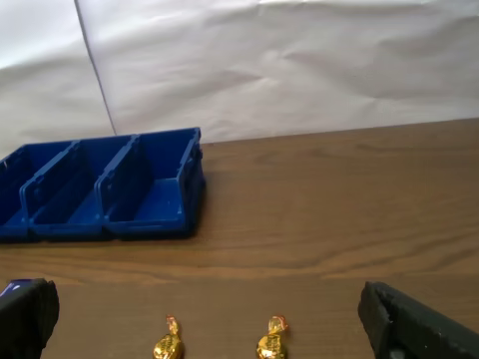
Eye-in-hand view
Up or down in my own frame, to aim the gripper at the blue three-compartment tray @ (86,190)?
You'd move down.
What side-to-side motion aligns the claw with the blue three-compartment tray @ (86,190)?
199 mm left, more or less.
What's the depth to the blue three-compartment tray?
Roughly 501 mm.
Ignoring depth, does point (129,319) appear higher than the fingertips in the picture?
No.
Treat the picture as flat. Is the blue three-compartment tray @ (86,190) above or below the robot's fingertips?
The blue three-compartment tray @ (86,190) appears above the robot's fingertips in the picture.
